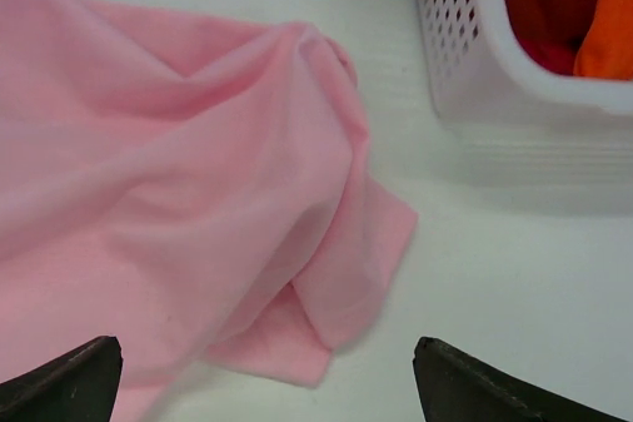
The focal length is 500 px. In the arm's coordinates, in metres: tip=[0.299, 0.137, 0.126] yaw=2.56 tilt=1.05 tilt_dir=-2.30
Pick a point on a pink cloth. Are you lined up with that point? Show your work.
Pink cloth: pixel (91, 168)
Where the gripper would land if lowered straight down: (211, 357)
Gap right in the image ≈ -0.068 m
Gap up in the image ≈ 0.101 m
Image right, in the arm's axes = (cos(yaw), sin(yaw)) = (cos(2.56), sin(2.56)) = (-0.836, 0.549)
Image up, in the arm's axes = (-sin(yaw), cos(yaw)) = (-0.549, -0.836)
Move = gap right * image right + gap up * image up = -0.068 * (-0.836, 0.549) + 0.101 * (-0.549, -0.836) = (0.001, -0.122) m
Target = tip + move = (0.299, 0.137) + (0.001, -0.122) = (0.300, 0.015) m
Distance to move = sqrt(0.001^2 + (-0.122)^2) = 0.122 m
Lined up (within 0.02 m)? 0.122 >= 0.02, so no
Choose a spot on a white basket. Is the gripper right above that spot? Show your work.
White basket: pixel (484, 78)
Where the gripper would land if lowered straight down: (211, 357)
Gap right in the image ≈ 0.133 m
Gap up in the image ≈ 0.144 m
Image right, in the arm's axes = (cos(yaw), sin(yaw)) = (cos(2.56), sin(2.56)) = (-0.836, 0.549)
Image up, in the arm's axes = (-sin(yaw), cos(yaw)) = (-0.549, -0.836)
Move = gap right * image right + gap up * image up = 0.133 * (-0.836, 0.549) + 0.144 * (-0.549, -0.836) = (-0.190, -0.047) m
Target = tip + move = (0.299, 0.137) + (-0.190, -0.047) = (0.109, 0.090) m
Distance to move = sqrt((-0.190)^2 + (-0.047)^2) = 0.196 m
Lined up (within 0.02 m)? 0.196 >= 0.02, so no
